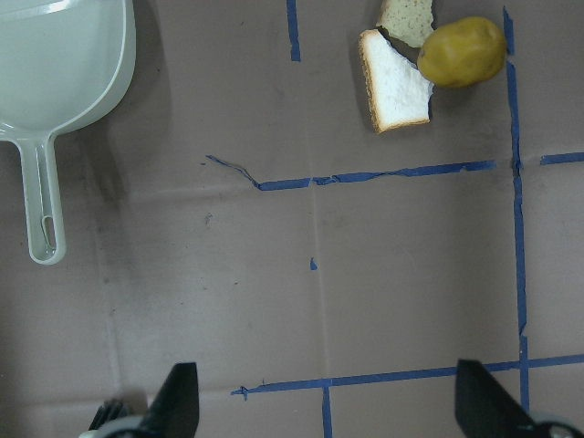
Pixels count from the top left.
(1) How far is the yellow-brown potato at (463, 51) in front of your fingers, counting only the direction they point? Reply in plain English.
Solution: The forward offset of the yellow-brown potato at (463, 51) from the gripper's fingertips along the gripper's pointing direction is 0.276 m.
(2) Across and up/down, how far is the yellow-brown potato at (463, 51) from where the TCP is pointing? Reply in plain English.
Solution: Pointing the fingers straight at the yellow-brown potato at (463, 51) calls for a shift of 0.152 m right and 0.192 m up.
